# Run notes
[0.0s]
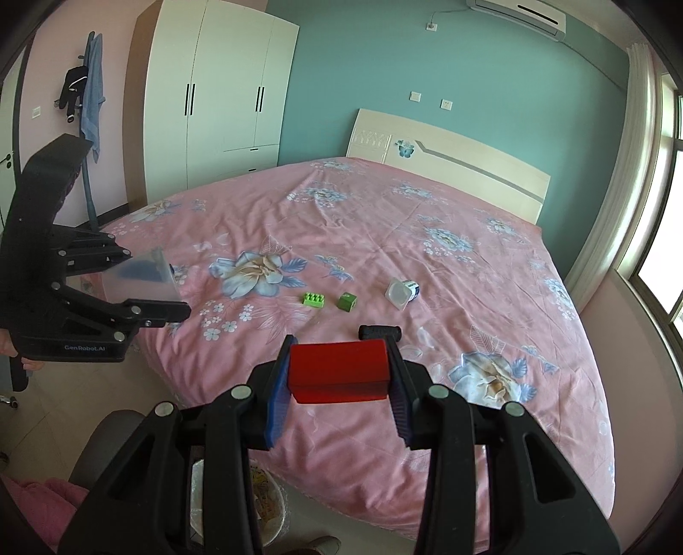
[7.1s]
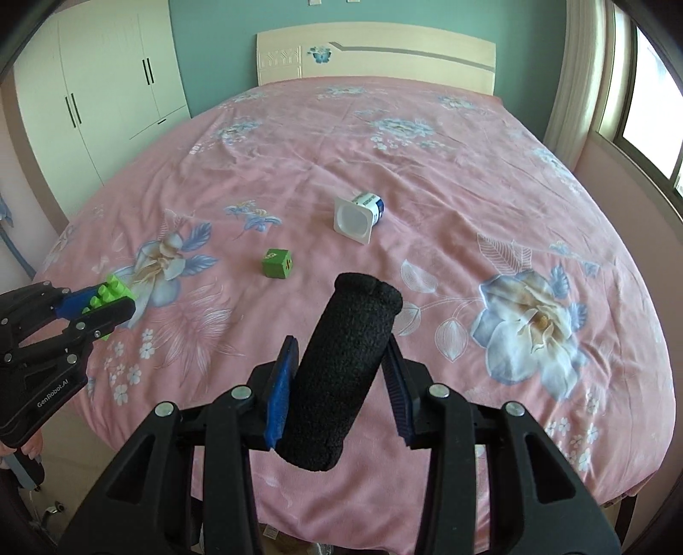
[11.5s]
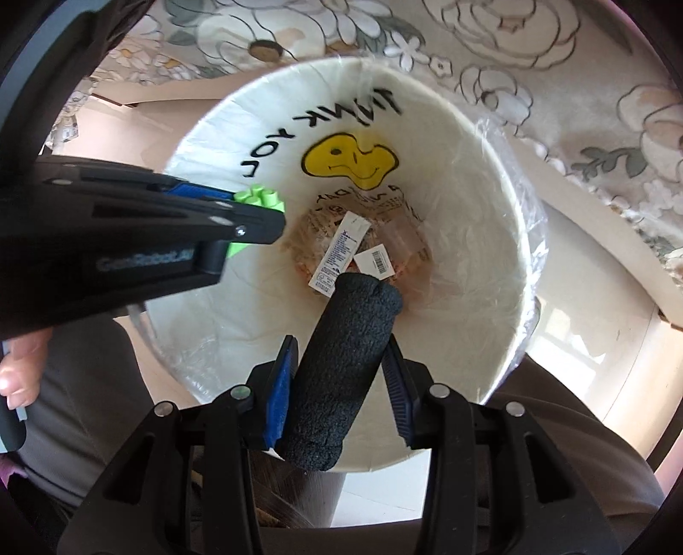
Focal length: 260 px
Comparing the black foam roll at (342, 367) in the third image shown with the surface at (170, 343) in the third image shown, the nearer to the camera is the black foam roll at (342, 367) in the third image shown.
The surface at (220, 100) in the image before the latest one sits 6 feet from the camera.
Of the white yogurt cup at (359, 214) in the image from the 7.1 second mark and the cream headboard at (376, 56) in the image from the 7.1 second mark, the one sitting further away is the cream headboard.
